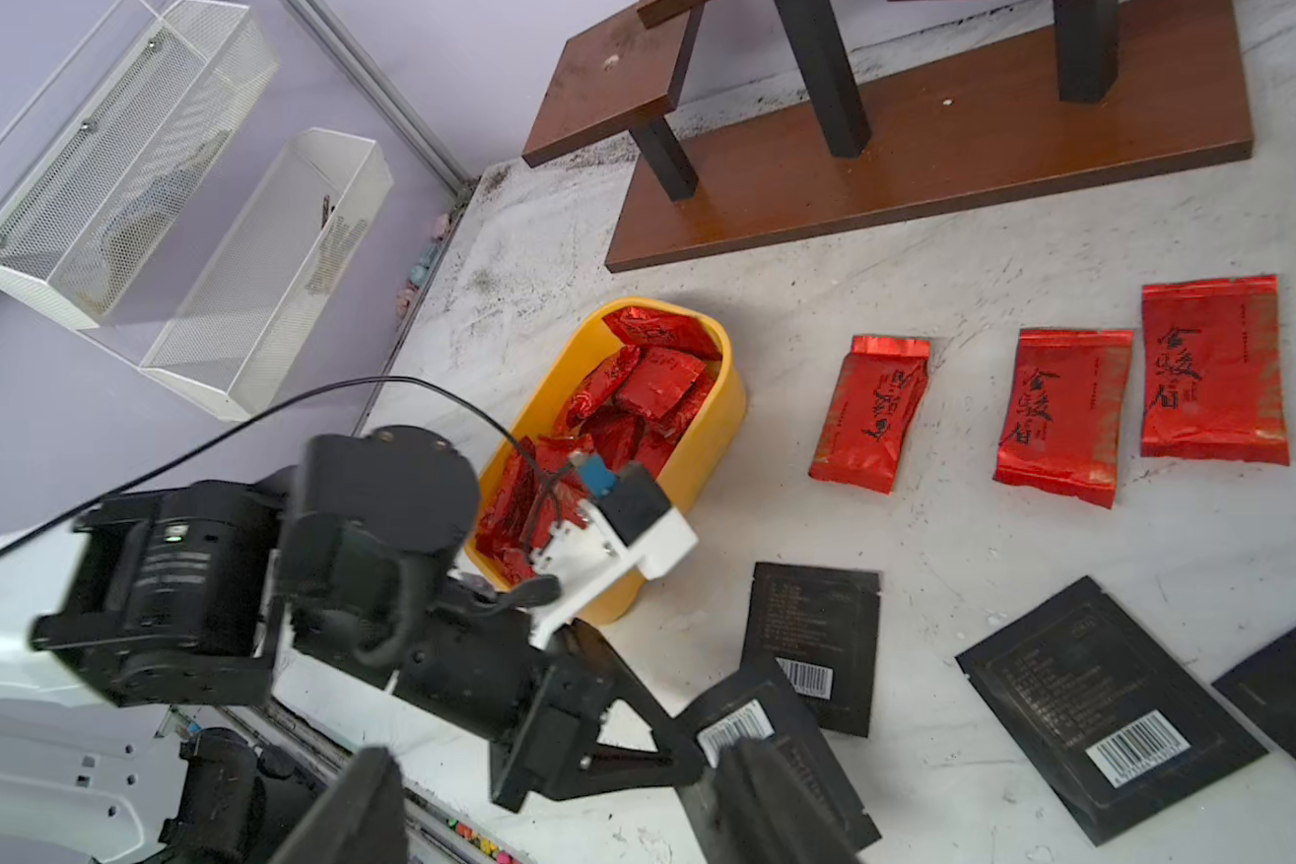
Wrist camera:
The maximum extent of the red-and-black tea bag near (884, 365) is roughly 0.105 m.
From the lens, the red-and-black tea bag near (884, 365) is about 0.453 m away.
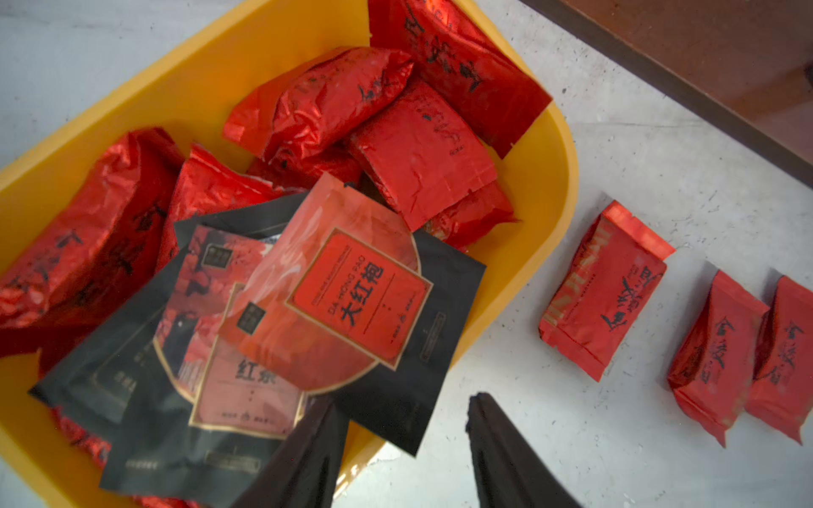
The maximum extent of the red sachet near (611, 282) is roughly 0.104 m.
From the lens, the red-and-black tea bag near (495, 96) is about 0.145 m away.
